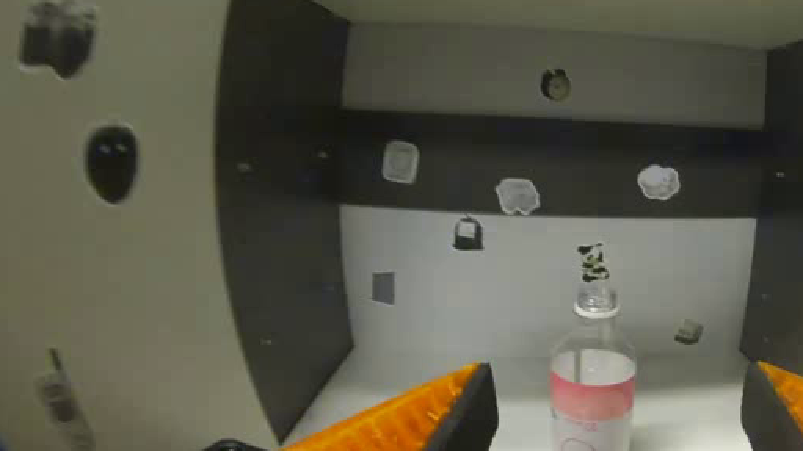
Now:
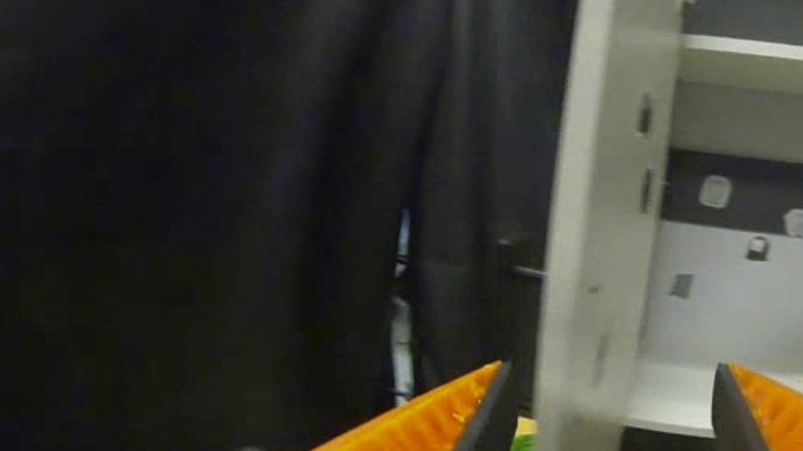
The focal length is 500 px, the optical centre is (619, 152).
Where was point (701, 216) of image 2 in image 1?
[389, 197]
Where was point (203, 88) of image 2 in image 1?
out of view
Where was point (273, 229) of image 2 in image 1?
out of view
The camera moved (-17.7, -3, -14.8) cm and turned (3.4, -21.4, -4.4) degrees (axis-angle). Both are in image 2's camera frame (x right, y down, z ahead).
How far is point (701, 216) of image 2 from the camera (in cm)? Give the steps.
In image 1: (389, 197)
Lens distortion: too large to triangulate
Depth by eye ~ 72.2 cm
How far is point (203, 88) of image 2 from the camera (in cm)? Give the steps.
In image 1: out of view, so can't triangulate
Depth by eye ~ 35.3 cm
